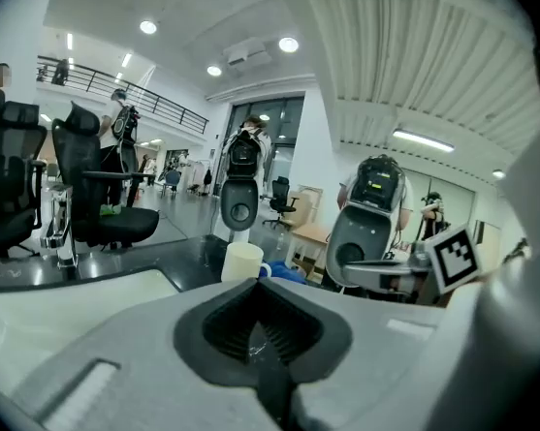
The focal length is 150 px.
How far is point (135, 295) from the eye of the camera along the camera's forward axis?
0.206 metres

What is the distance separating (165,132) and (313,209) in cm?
613.0

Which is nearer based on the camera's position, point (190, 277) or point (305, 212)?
point (190, 277)

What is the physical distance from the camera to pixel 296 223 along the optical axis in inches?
159.55

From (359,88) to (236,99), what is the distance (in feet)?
17.740

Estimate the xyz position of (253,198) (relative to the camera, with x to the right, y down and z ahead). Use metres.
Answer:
(-0.136, -0.145, 1.197)

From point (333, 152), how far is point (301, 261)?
349.7 cm

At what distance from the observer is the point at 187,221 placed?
89.62 inches

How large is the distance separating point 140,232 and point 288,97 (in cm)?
623.7

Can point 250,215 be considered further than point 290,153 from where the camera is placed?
No

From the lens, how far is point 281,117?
4957 mm

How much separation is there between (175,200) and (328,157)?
178.31 inches

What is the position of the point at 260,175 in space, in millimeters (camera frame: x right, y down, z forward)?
(-84, -356, 1273)

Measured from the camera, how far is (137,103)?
9.730 feet

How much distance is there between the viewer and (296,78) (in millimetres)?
3732

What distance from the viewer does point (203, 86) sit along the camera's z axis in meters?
4.645

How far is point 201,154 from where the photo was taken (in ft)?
19.601

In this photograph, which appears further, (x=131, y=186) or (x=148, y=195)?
(x=148, y=195)

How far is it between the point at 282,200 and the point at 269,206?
37.50 inches

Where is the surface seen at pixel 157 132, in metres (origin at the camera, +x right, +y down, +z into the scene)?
(-4.294, -3.219, 4.206)

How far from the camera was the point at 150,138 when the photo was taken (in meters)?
4.614

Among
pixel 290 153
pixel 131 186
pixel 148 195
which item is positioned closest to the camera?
pixel 131 186

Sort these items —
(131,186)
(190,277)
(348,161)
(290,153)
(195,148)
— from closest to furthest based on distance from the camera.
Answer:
(190,277) < (131,186) < (348,161) < (290,153) < (195,148)
